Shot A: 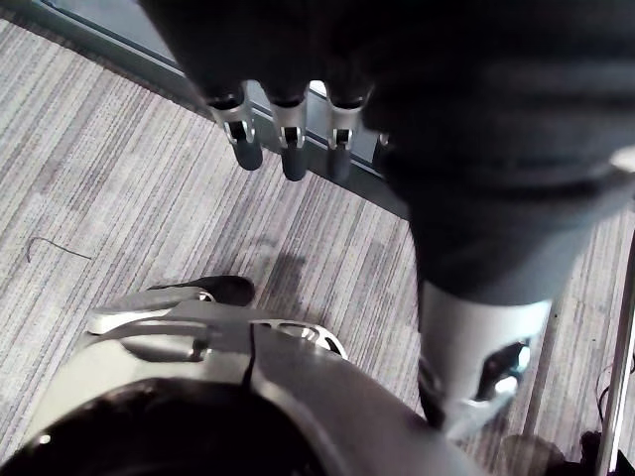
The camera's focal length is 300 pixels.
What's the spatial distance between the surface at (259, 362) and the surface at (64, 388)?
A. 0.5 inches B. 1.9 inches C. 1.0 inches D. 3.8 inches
B

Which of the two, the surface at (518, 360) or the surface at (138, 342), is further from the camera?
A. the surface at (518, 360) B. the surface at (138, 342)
B

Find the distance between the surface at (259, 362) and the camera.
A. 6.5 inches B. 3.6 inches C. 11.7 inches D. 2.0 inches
B

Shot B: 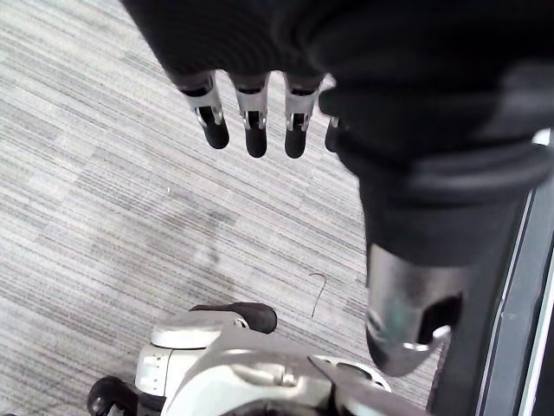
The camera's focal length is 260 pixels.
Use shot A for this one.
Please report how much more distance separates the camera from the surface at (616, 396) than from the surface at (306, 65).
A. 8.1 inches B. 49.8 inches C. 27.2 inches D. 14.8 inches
A

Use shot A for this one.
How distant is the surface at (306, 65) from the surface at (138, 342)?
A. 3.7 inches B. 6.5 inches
A

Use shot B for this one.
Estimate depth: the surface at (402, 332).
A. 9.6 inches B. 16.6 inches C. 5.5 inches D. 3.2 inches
D

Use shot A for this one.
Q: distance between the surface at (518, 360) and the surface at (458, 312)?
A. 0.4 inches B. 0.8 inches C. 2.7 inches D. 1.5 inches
B

